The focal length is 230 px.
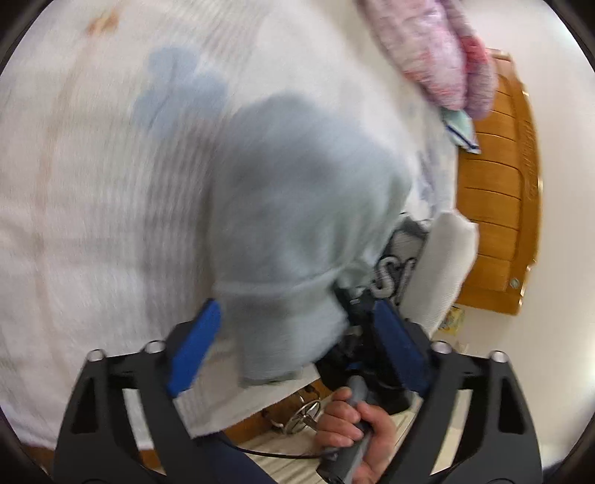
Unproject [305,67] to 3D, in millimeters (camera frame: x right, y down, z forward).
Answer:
(10, -219, 230)

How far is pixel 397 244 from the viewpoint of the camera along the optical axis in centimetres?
33.9

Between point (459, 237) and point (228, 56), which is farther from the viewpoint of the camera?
point (459, 237)

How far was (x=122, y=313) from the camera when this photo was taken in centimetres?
14.1

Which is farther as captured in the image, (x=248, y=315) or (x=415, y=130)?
(x=415, y=130)

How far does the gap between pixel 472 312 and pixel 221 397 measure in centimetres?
142.8

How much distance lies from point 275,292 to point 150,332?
0.407 ft

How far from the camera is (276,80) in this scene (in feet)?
0.677

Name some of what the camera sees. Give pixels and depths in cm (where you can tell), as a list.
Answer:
- pink fuzzy blanket (435, 48)
- wooden headboard (498, 194)
- folded white cloth (446, 261): 29.6 cm
- white bed sheet (93, 223)
- pale grey-blue sweatshirt (294, 209)

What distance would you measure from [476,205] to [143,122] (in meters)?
1.418

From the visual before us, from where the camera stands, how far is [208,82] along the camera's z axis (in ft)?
0.518

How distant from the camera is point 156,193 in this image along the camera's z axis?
5.99 inches

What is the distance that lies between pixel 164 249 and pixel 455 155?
4.620ft

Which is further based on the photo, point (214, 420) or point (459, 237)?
point (459, 237)

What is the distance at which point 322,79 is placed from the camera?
0.839 feet

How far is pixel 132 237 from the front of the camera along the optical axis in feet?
0.469

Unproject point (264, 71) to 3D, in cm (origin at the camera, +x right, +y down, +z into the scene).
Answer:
(-3.5, -17.9, 19.4)

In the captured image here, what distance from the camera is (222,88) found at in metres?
0.169
